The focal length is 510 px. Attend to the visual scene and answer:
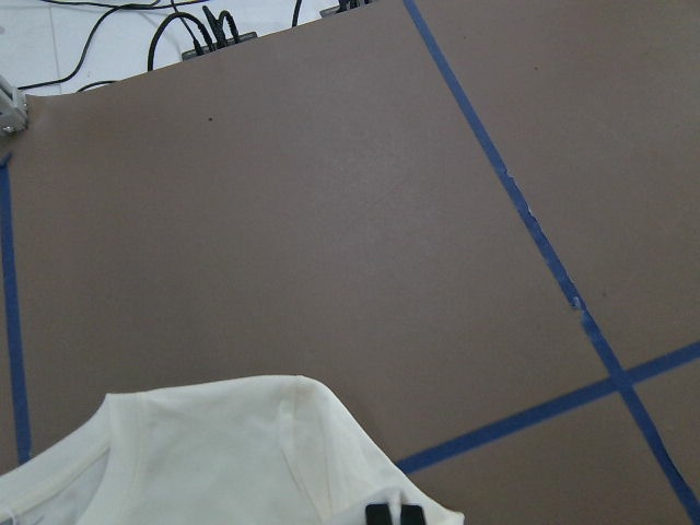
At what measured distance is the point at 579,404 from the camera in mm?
332

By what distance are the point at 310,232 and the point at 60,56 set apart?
486mm

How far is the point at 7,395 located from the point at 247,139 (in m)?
0.267

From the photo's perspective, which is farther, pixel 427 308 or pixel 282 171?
pixel 282 171

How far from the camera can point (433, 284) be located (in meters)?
0.372

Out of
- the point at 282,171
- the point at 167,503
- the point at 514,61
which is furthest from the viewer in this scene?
the point at 514,61

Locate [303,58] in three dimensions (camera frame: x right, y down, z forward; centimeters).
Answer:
(-4.5, -18.9, 47.3)

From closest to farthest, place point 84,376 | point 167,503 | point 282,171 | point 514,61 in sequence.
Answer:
point 167,503 < point 84,376 < point 282,171 < point 514,61

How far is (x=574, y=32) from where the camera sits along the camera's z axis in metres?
0.462

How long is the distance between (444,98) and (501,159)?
0.252 feet

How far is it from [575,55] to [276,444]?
1.350 ft

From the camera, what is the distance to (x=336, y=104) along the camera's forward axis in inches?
17.61

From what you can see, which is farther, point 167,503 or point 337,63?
point 337,63

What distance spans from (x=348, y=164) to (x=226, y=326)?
6.45 inches

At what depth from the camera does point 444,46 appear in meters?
0.466

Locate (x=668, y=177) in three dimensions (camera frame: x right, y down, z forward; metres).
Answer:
(0.249, -0.065, 0.395)

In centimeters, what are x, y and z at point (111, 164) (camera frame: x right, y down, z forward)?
(-20.8, -8.3, 43.8)

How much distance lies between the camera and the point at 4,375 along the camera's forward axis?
367 mm

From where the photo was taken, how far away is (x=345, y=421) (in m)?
0.328

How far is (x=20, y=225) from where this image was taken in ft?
1.374

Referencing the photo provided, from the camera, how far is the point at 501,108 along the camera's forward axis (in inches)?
17.06

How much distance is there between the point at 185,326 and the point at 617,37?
449mm

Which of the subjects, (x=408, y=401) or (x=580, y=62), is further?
(x=580, y=62)
